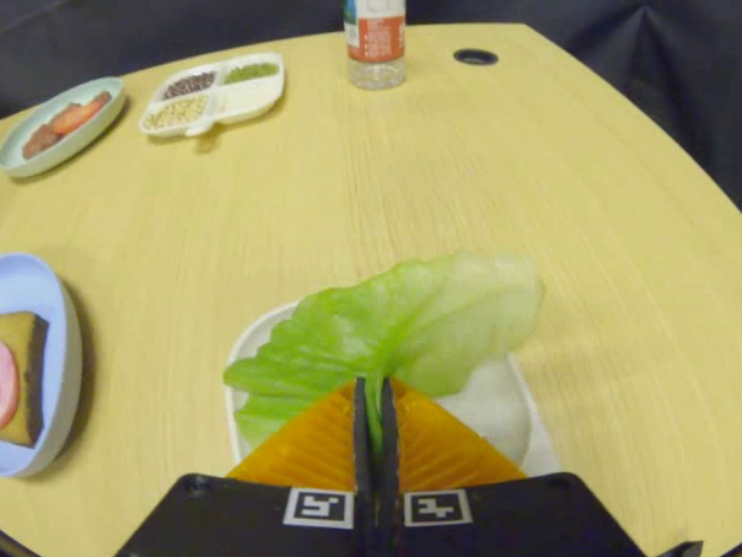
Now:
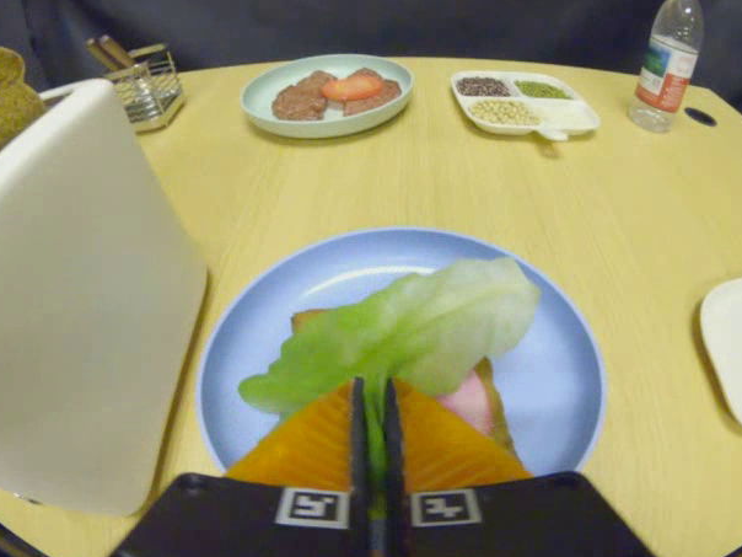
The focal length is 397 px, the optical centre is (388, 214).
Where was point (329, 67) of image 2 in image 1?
[78, 96]
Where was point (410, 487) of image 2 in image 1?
on the gripper
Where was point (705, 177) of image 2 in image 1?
[418, 138]
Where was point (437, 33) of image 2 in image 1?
[205, 30]
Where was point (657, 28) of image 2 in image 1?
out of view
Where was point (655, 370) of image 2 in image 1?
[172, 398]
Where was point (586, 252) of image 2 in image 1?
[159, 261]
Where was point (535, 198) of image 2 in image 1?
[149, 206]
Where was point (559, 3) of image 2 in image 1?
out of view
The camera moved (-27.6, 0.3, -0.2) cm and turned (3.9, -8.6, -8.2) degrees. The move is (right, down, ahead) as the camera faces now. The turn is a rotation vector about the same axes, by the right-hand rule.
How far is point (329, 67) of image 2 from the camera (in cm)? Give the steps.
Same point in image 1: (78, 96)
Lens distortion: too large to triangulate
Depth by eye ≈ 50.8 cm
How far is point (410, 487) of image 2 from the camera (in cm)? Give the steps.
Same point in image 1: it moves with the camera, so can't triangulate
Depth by eye ≈ 7.2 cm
